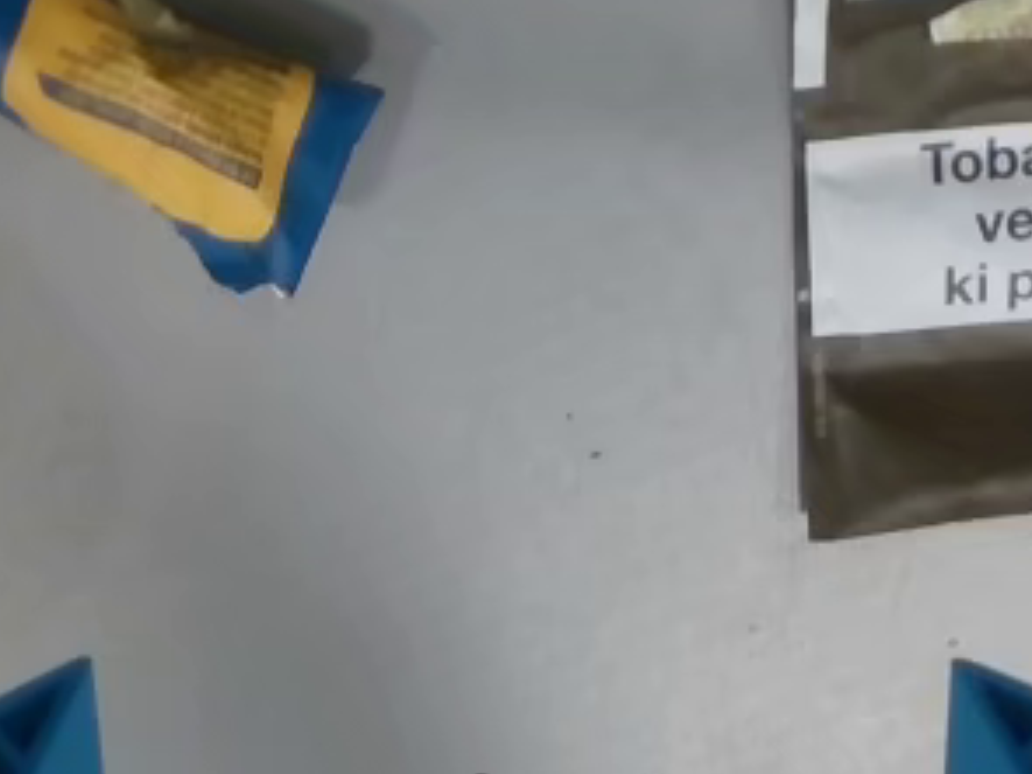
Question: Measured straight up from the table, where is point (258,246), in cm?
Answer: roughly 2.7 centimeters

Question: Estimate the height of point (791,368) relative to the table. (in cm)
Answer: roughly 0.0 centimeters

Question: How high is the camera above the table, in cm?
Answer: roughly 38.5 centimeters

